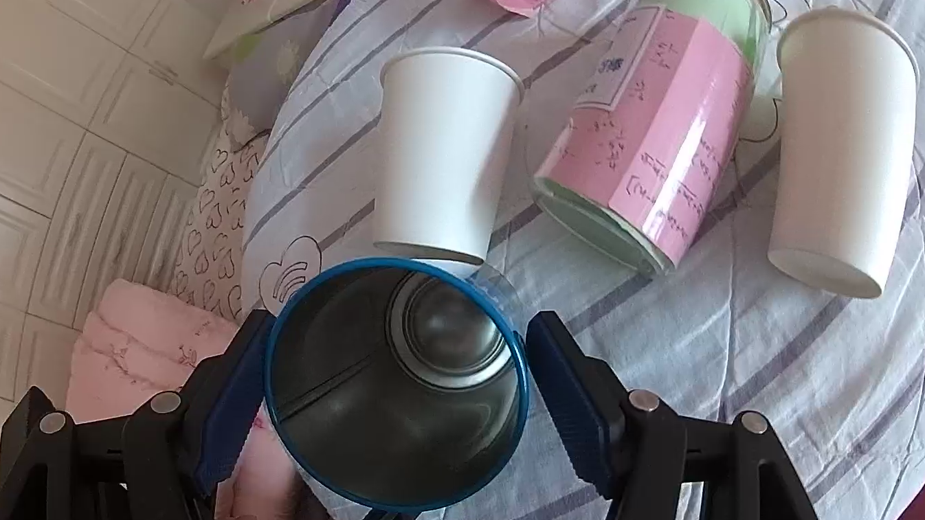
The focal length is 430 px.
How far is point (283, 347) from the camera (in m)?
0.10
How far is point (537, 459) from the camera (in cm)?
14.5
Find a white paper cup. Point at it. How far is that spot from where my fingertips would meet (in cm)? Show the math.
Where the fingertips would meet: at (405, 326), depth ≈ 12.9 cm
White paper cup: at (449, 103), depth ≈ 17.2 cm
Forward = object depth - fingertip depth = 17.2 - 12.9 = 4.3 cm
Right of the fingertips ≈ 1.9 cm
Down from the fingertips ≈ -8.1 cm
Distance = √(forward² + right² + down²) = √(4.3² + 1.9² + (-8.1)²) = 9.4 cm
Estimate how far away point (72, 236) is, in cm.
130.4
